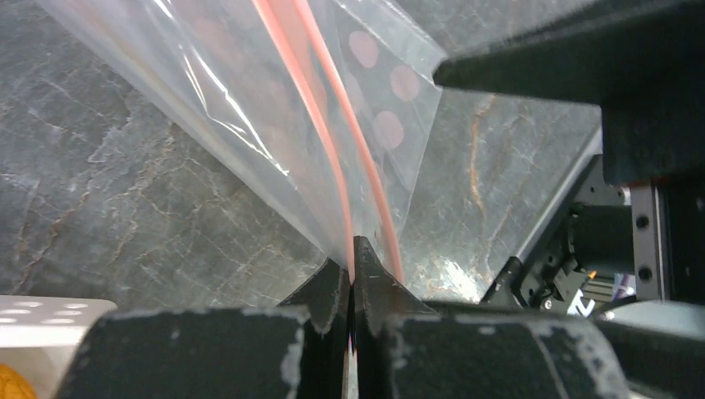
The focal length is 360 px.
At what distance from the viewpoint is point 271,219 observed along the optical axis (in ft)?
0.690

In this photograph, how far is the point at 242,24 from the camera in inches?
8.06

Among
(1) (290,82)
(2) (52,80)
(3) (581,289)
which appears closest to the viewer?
(2) (52,80)

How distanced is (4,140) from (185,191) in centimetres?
7.4

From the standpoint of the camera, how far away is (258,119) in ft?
0.685

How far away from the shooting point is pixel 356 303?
0.082 meters

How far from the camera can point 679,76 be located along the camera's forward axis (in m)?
0.127

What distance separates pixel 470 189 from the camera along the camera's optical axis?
0.293 m

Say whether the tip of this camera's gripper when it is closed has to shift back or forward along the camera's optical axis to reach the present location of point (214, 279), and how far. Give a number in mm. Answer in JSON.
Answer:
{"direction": "forward", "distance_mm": 44}

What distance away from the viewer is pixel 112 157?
0.172 metres

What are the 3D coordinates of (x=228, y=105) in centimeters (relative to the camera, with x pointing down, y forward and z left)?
(-5.3, 20.0, 7.3)

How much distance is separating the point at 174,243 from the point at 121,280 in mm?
28

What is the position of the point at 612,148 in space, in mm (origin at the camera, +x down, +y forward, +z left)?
(-22, 152, -108)

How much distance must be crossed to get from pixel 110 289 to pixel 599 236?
361mm

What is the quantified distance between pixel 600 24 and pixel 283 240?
0.176 meters

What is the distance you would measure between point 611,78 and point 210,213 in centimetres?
19.4

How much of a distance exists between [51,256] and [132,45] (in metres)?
0.107

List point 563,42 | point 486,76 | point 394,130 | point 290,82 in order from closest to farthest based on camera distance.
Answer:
point 563,42, point 486,76, point 290,82, point 394,130

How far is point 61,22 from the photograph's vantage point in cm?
16.5

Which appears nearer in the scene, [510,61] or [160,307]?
[510,61]

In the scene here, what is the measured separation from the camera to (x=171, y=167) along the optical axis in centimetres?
18.5

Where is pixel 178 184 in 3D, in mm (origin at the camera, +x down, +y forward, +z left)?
(-9, 186, 94)

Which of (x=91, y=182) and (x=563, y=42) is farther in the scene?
(x=91, y=182)

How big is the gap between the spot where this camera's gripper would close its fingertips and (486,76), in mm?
86

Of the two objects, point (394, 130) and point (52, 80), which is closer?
point (52, 80)

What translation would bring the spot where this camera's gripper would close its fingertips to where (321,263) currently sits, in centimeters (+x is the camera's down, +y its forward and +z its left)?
(2.1, 7.6, 2.1)

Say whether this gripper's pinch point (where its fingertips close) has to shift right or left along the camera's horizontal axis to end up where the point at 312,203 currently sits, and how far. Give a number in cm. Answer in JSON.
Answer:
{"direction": "left", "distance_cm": 2.7}
